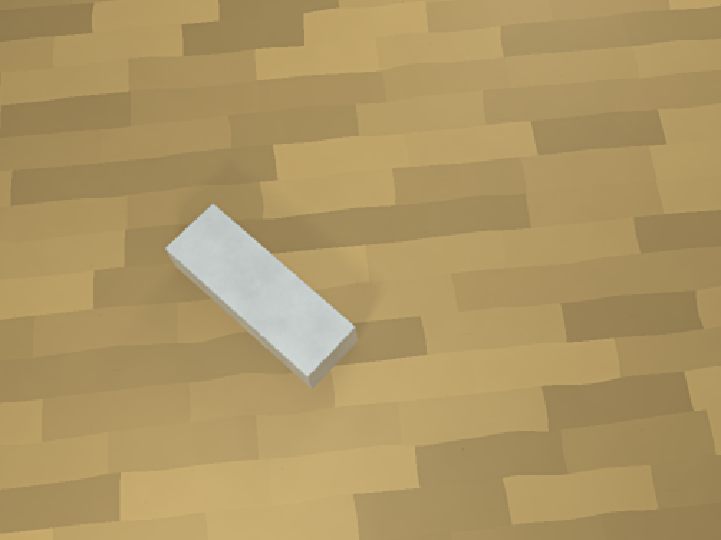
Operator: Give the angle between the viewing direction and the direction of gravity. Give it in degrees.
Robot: 22
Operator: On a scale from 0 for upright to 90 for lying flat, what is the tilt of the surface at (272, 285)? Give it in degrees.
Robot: 90
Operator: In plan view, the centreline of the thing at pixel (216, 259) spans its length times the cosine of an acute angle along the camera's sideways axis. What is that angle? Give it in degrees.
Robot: 43
